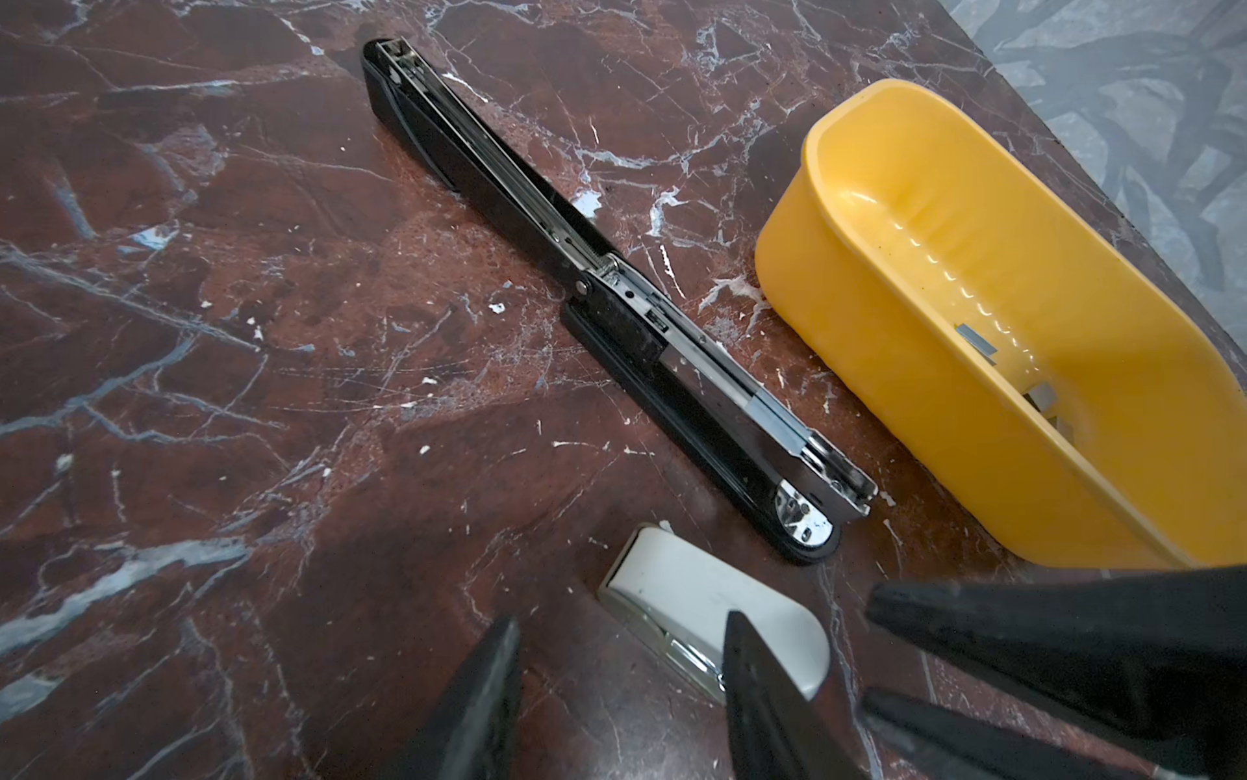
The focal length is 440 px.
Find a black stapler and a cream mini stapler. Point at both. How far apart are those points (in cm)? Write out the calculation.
Black stapler: pixel (608, 283), depth ≈ 17.6 cm
Cream mini stapler: pixel (702, 602), depth ≈ 12.6 cm
Difference across the image ≈ 10.1 cm
Depth difference = 17.6 - 12.6 = 5.0 cm
Distance = √(difference across the image² + depth difference²) = √(10.1² + 5.0²) = 11.3 cm
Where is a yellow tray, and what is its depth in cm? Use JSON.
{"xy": [877, 338], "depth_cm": 19.4}
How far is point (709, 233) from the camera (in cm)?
25.0
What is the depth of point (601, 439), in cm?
18.2
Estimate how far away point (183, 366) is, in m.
0.15
